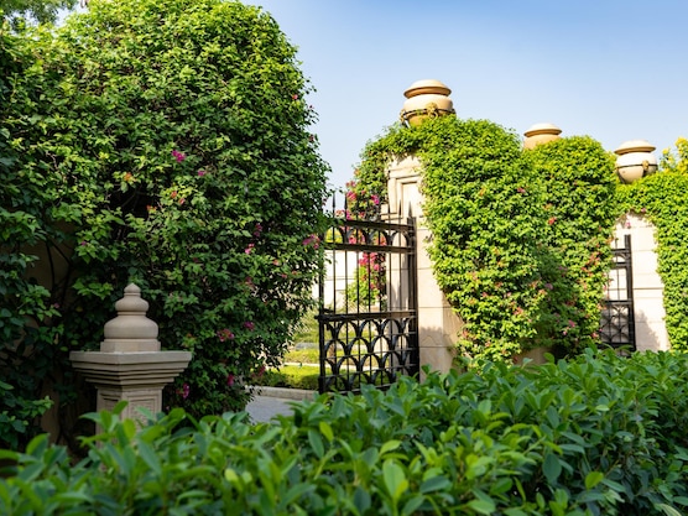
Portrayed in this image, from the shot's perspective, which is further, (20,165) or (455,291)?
(455,291)

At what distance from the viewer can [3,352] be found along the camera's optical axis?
3.87 meters

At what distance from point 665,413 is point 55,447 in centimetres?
243

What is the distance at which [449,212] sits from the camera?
6.89 metres

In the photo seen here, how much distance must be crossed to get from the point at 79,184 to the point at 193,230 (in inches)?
30.6

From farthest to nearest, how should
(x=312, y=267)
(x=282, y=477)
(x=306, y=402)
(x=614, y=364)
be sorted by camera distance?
(x=312, y=267)
(x=614, y=364)
(x=306, y=402)
(x=282, y=477)

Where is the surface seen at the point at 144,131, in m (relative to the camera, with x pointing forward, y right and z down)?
(4.19, -1.38, -0.87)

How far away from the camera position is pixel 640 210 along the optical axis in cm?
1142

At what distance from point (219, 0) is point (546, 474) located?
14.2ft

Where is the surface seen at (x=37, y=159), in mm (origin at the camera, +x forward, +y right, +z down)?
(3892, -1972, -638)

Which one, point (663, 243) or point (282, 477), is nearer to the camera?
point (282, 477)

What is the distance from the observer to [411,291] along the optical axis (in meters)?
7.18

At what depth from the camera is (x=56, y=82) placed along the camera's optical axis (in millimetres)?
4094

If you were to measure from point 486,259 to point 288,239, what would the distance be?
3.00 meters

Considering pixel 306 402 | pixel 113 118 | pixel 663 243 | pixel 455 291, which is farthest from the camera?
pixel 663 243

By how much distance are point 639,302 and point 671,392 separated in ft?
31.5

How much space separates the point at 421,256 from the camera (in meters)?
7.17

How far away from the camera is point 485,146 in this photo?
276 inches

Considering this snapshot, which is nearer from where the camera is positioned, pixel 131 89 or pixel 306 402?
pixel 306 402

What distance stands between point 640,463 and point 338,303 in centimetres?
1018

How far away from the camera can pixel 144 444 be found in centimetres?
131

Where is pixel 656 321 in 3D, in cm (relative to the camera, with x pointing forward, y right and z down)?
(1122, 569, 115)

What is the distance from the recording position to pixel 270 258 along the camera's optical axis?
14.6ft
